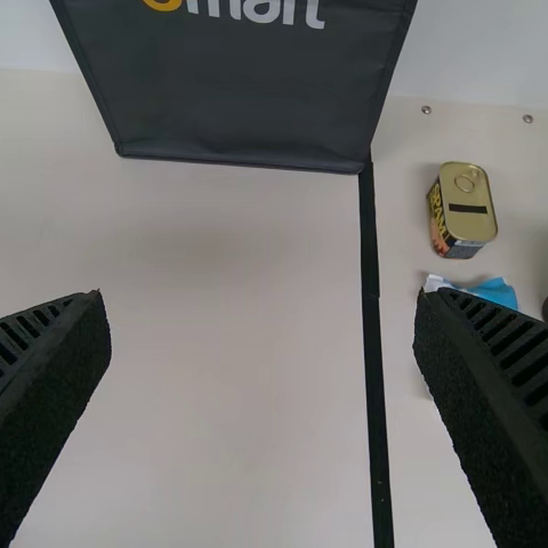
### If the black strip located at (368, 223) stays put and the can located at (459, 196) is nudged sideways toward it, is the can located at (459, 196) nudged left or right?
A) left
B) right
A)

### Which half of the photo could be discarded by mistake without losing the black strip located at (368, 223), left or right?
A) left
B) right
A)

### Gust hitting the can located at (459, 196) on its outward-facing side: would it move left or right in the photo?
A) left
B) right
A)

